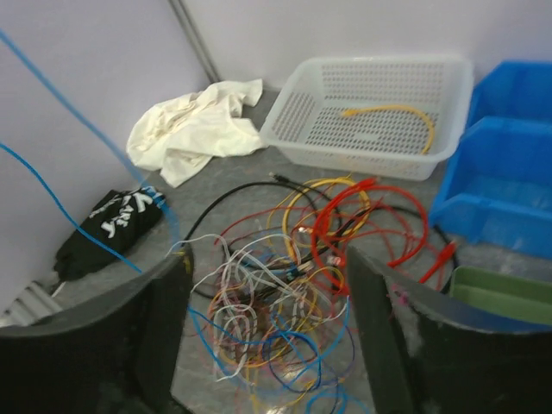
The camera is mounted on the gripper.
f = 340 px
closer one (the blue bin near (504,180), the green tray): the green tray
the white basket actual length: 0.35 m
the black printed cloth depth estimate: 0.70 m
